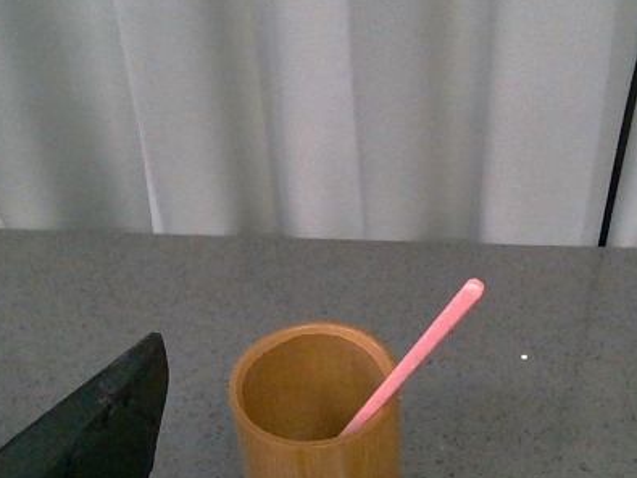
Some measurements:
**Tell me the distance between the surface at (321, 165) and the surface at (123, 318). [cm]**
Approximately 22.5 cm.

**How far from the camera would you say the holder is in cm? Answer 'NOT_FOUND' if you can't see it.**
Approximately 28.2 cm.

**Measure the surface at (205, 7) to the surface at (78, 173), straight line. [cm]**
Approximately 25.1 cm.

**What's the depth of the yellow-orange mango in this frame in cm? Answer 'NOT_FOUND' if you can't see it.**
NOT_FOUND

